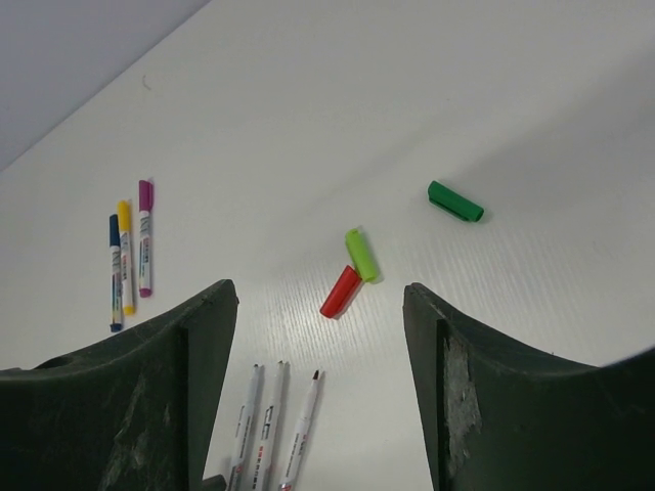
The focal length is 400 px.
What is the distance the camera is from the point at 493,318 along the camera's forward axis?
252mm

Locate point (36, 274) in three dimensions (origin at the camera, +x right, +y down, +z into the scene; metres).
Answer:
(-0.407, 0.044, 0.542)

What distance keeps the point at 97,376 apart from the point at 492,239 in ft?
0.810

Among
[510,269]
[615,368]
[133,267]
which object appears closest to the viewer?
[615,368]

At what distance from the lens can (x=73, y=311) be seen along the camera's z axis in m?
0.476

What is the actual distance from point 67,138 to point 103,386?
67.7cm

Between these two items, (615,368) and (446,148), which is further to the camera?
(446,148)

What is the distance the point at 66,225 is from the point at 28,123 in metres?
0.209

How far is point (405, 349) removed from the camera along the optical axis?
0.898 ft

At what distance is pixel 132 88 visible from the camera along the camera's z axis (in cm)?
54.9

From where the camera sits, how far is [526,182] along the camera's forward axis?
0.870ft

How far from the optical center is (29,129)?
0.623 metres

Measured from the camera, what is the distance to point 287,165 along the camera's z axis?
1.221ft

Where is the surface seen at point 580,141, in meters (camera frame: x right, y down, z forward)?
(0.157, -0.065, 0.256)

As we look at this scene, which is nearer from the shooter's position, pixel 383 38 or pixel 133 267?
pixel 383 38

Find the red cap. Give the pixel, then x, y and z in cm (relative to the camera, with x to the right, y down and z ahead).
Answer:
[341, 292], at (0.4, 3.7, 30.1)

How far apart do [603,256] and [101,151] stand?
0.583m

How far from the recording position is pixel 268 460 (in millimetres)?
296
